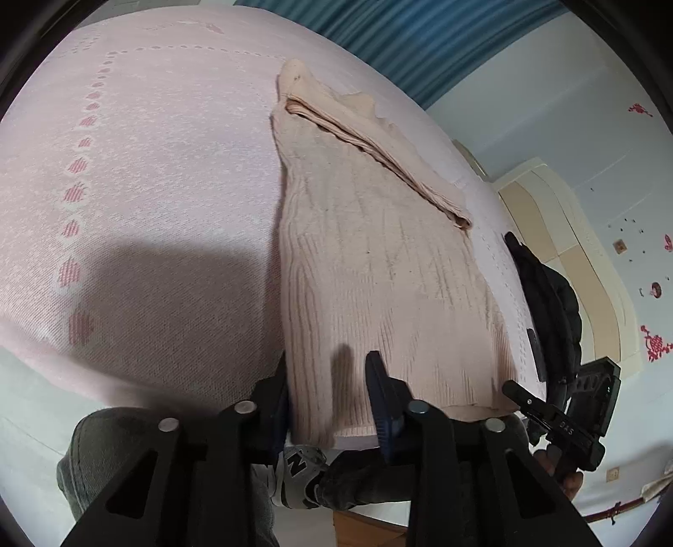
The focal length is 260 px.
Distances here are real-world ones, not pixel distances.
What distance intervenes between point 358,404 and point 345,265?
3.36 inches

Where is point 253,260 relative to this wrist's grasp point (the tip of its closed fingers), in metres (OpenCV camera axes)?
(-0.041, -0.051, 0.002)

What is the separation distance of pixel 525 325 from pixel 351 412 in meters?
0.62

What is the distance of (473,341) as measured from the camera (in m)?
0.24

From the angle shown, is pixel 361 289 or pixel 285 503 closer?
pixel 361 289

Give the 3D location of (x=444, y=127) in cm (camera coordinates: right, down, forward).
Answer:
(100.8, -146.9, 182.8)

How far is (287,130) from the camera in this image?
19.9cm

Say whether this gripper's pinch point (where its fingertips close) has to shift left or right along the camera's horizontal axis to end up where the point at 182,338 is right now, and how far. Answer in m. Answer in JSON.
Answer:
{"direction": "left", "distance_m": 0.062}

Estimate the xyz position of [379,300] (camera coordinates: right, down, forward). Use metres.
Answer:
(0.032, 0.006, 0.173)

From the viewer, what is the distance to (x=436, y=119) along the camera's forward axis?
1776 millimetres

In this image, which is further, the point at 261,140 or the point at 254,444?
the point at 261,140

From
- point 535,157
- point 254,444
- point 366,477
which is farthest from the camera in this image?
point 535,157

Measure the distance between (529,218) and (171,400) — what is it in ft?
6.52

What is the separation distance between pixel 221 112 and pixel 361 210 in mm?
152

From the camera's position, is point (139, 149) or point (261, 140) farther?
point (261, 140)

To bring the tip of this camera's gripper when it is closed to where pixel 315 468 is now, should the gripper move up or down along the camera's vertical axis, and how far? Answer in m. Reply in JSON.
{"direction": "down", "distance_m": 0.339}

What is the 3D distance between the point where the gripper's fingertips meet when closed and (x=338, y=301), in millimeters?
35

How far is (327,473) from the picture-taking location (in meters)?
0.44

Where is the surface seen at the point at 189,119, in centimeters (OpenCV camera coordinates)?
(-10.9, -13.0, 14.3)

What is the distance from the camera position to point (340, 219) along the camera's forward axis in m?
0.18

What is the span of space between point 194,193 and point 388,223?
0.16m

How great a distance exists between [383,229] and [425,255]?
5.7 cm

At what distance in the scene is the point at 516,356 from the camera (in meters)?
0.36

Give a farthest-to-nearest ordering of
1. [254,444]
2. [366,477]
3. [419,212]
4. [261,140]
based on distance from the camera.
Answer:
[366,477], [419,212], [261,140], [254,444]

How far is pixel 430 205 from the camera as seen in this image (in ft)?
1.09

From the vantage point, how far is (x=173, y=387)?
83mm

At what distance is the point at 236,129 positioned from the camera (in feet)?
0.55
